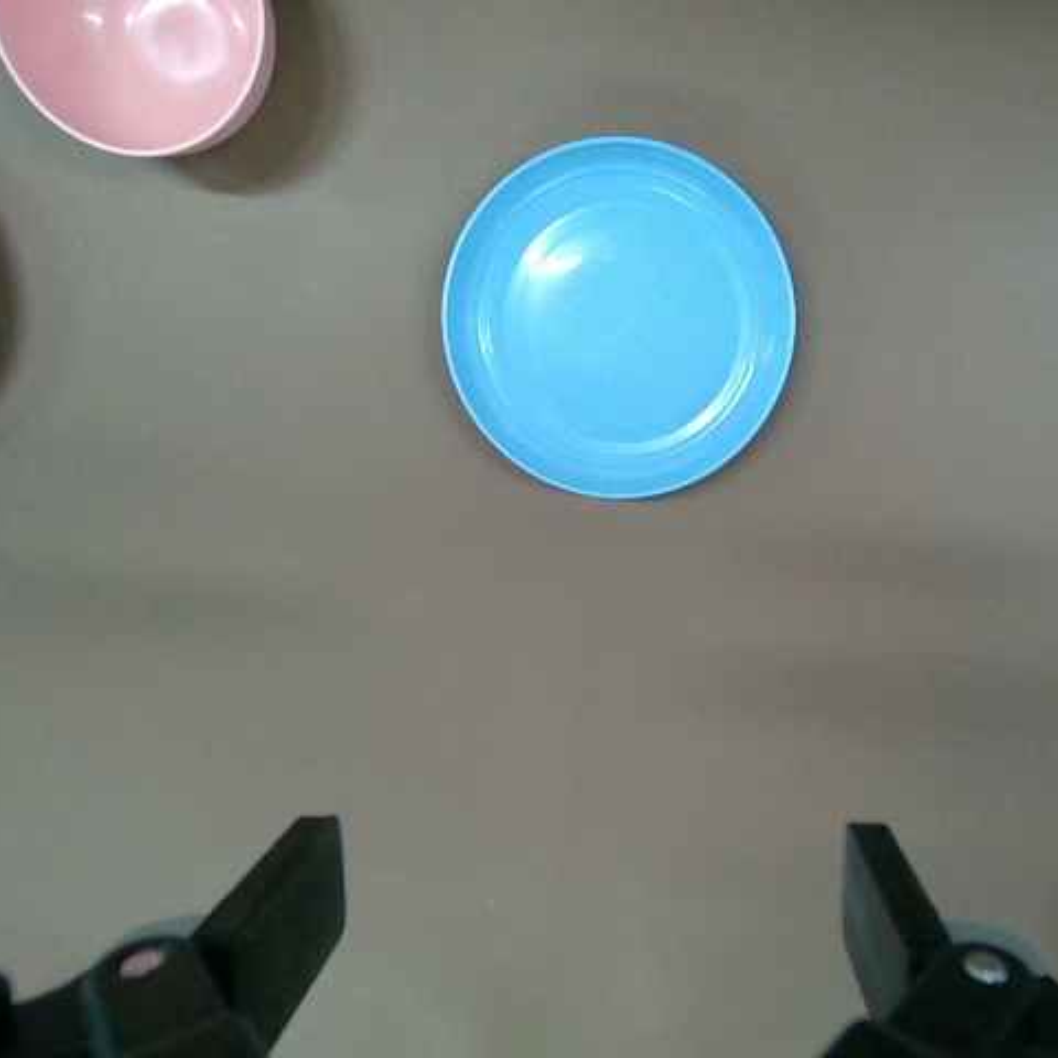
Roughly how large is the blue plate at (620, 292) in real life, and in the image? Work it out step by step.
Actual span ≈ 19.8 cm
Edge pixels: (619, 139), (619, 497)
Span in pixels = 497 - 139 = 358 px
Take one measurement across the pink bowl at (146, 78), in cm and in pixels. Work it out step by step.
Actual span ≈ 12.4 cm
Edge pixels: (14, 78), (270, 78)
Span in pixels = 270 - 14 = 256 px
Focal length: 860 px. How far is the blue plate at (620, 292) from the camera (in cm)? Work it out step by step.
Distance from the camera = focal length × actual span / span in pixels = 860 × 19.8 / 358 = 47.6 cm
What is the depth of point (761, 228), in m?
0.473
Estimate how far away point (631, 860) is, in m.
0.579
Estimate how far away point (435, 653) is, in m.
0.546
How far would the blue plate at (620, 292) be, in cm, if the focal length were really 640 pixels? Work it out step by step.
Distance from the camera = focal length × actual span / span in pixels = 640 × 19.8 / 358 = 35.4 cm
